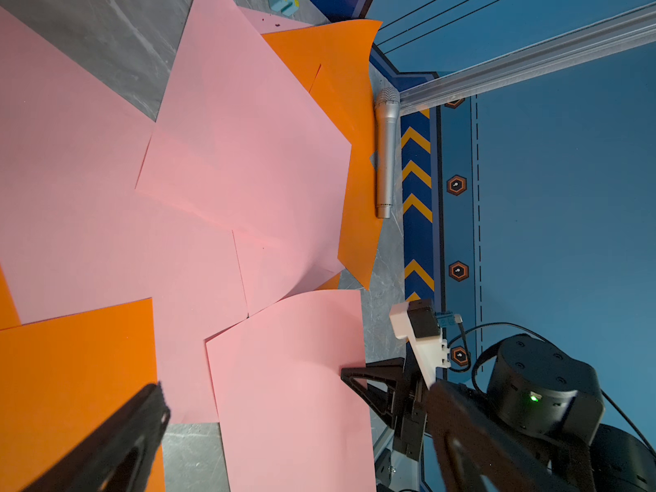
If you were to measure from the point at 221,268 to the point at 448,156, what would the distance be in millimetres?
644

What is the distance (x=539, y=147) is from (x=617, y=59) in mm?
165

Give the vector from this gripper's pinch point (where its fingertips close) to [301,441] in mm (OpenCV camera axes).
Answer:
(-26, 189, 265)

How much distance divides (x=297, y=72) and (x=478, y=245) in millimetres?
555

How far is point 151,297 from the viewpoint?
206 millimetres

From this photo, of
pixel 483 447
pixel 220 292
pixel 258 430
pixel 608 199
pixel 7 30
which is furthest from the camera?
pixel 608 199

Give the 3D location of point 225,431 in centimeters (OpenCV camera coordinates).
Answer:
(-10.2, 17.2, 26.5)

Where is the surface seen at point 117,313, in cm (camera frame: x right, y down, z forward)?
(-15.4, 4.6, 18.6)

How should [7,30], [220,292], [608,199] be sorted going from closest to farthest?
[7,30]
[220,292]
[608,199]

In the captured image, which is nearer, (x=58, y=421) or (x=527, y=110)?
(x=58, y=421)

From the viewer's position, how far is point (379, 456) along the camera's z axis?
1.886 ft

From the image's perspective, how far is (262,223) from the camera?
1.003ft

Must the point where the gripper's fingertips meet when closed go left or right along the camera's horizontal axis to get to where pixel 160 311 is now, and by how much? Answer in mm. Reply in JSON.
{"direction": "left", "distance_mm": 127}

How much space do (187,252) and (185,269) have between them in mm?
13

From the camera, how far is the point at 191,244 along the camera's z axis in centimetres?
23.4

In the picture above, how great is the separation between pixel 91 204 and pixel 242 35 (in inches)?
8.89

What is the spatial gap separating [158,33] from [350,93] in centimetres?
32.8

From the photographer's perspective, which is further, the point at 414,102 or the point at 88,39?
the point at 414,102

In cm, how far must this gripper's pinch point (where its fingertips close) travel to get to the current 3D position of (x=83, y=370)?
17.3

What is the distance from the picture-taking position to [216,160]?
25.5 centimetres

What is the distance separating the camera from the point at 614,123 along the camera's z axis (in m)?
0.57

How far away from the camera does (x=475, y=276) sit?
69.7 cm

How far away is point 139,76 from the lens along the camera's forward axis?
0.20 metres

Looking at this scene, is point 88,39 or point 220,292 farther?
point 220,292

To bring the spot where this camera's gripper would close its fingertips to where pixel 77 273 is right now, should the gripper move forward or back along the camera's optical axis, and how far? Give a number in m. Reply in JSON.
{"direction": "forward", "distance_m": 0.071}

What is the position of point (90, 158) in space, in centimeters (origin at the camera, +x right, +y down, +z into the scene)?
(-16.3, -5.6, 17.2)

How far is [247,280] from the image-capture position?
28.7 centimetres
